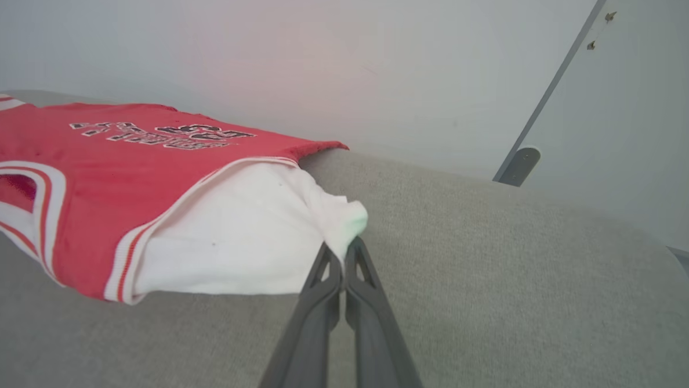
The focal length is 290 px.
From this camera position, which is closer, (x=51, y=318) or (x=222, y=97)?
(x=51, y=318)

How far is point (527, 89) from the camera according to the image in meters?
0.410

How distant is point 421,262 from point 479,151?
0.334 m

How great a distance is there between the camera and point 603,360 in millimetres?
225

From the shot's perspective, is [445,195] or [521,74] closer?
[445,195]

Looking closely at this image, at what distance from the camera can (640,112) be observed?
0.435 meters

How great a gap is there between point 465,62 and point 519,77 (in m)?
0.078

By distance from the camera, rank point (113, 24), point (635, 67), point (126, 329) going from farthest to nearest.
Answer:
point (113, 24)
point (635, 67)
point (126, 329)

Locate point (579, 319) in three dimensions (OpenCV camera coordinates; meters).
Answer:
(0.202, 0.107, 0.243)

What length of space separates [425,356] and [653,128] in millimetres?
549

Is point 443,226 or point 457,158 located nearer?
point 443,226

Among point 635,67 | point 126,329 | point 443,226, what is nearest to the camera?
point 126,329

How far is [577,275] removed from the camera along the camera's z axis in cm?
27.0

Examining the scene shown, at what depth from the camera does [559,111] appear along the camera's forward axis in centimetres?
44.5

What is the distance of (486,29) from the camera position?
1.187 feet

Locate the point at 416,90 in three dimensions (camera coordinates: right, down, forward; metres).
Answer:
(0.112, -0.162, 0.450)

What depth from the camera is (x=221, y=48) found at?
1.523 ft

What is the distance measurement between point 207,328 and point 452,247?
0.719 ft

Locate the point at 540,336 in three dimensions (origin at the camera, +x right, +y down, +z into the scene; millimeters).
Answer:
(159, 116, 231)

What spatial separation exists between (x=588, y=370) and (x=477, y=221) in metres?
0.146

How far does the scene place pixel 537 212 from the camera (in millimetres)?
311

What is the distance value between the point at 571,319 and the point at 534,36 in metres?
0.329

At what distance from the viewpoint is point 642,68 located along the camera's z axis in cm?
38.7
